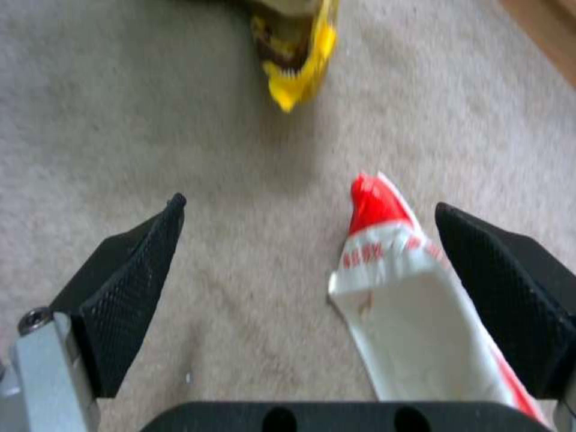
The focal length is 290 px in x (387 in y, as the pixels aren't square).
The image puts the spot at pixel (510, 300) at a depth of 3.2 inches.
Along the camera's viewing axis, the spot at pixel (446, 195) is 10.9 inches out.
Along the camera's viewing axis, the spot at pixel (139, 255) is 3.3 inches out.
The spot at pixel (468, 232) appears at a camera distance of 4.0 inches.
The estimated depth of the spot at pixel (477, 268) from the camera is 3.8 inches.
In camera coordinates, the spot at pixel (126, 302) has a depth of 3.1 inches.
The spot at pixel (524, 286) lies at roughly 3.0 inches from the camera.
